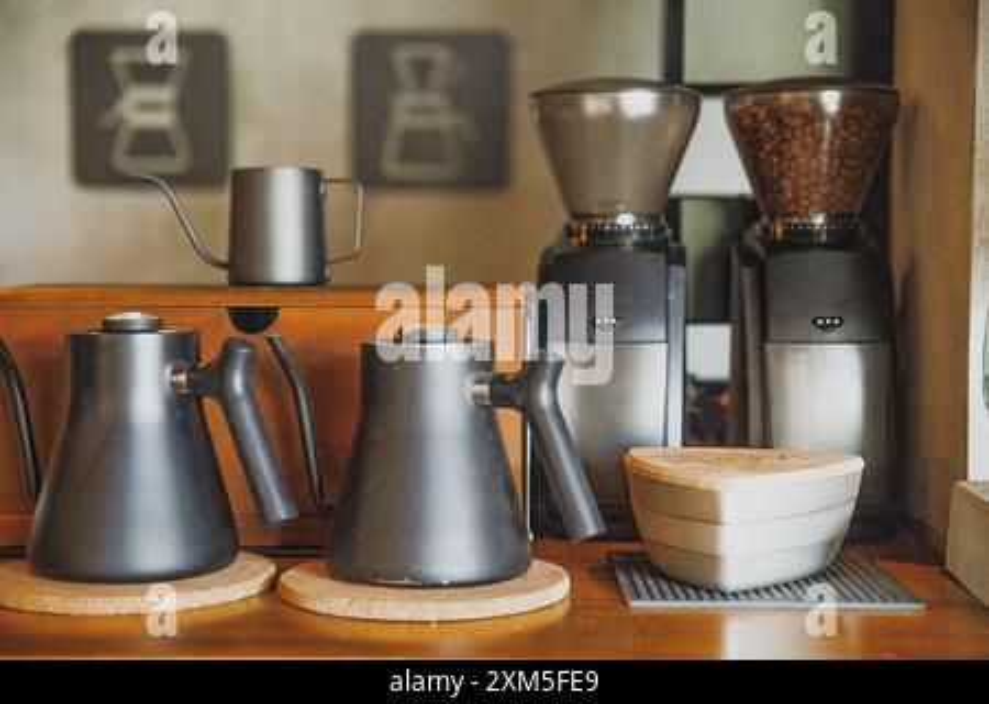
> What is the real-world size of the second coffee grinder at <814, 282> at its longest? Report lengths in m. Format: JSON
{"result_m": 0.35}
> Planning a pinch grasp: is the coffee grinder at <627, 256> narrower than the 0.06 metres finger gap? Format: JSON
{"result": false}
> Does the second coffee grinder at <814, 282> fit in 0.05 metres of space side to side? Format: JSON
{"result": false}
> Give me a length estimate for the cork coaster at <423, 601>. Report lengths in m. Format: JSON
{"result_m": 0.19}
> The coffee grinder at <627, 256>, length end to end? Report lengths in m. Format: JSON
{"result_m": 0.35}
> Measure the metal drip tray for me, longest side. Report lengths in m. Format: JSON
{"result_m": 0.21}
